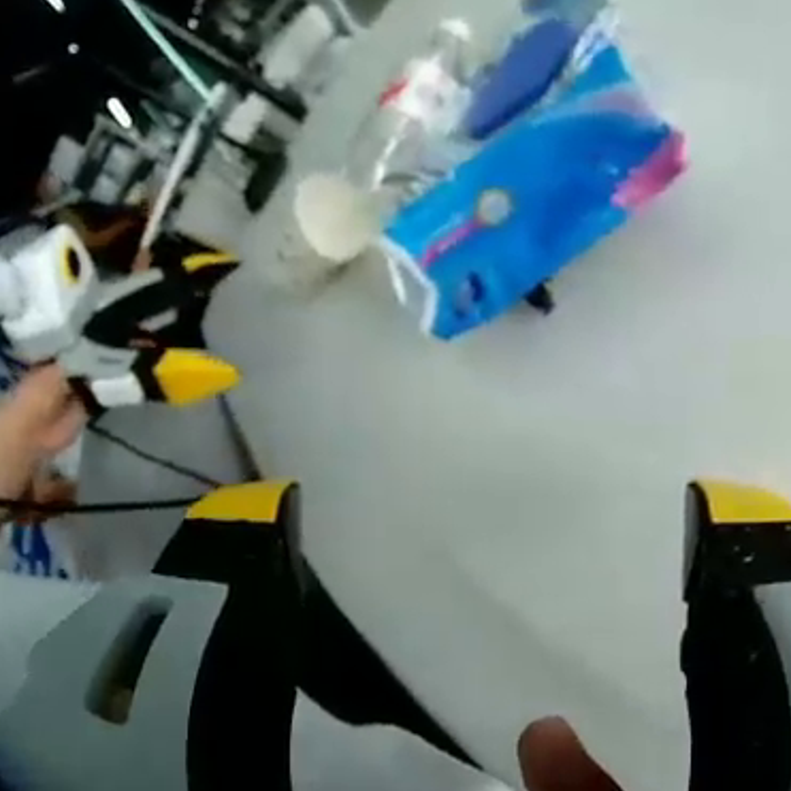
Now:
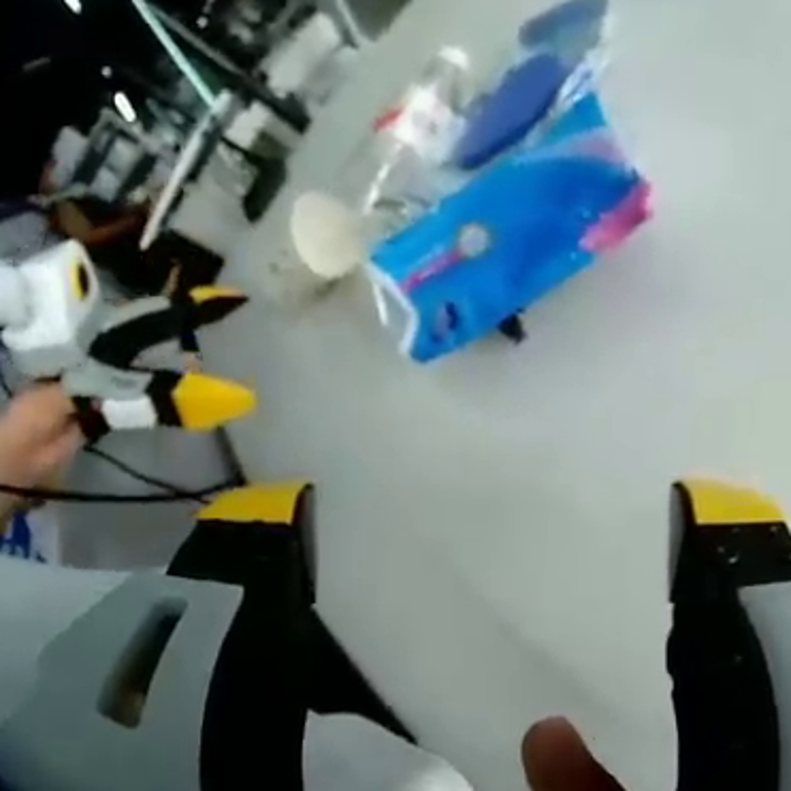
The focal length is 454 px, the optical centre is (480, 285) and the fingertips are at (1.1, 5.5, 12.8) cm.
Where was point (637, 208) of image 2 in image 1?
[671, 161]
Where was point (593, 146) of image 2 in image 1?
[616, 101]
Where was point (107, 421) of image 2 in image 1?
[98, 399]
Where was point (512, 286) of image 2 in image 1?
[540, 252]
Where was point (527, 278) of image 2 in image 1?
[556, 242]
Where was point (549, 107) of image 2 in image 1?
[562, 68]
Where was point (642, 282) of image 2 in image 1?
[675, 242]
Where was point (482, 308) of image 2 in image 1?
[509, 277]
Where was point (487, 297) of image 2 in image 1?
[513, 265]
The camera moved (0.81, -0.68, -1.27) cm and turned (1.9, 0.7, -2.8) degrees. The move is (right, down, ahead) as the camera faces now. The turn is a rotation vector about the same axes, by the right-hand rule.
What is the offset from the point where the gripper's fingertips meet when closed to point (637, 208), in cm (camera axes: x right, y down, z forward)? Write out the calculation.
In image 1: (671, 161)
Lens distortion: too large to triangulate
Depth by eye ≈ 16.0 cm
Right of the camera ≈ 5.8 cm
Down from the camera ≈ -2.8 cm
From the fingertips = (right, down, depth) − fingertips = (5.8, -2.8, 16.0) − (1.1, 5.5, 12.8) = (4.7, -8.3, 3.2) cm
Between the fingers? no
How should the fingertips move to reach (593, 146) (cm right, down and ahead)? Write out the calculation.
In image 1: (616, 101)
Lens distortion: too large to triangulate
Depth by eye ≈ 18.3 cm
Right of the camera ≈ 4.8 cm
Down from the camera ≈ -5.9 cm
From the fingertips = (right, down, depth) − fingertips = (4.8, -5.9, 18.3) − (1.1, 5.5, 12.8) = (3.7, -11.4, 5.5) cm
Between the fingers? no
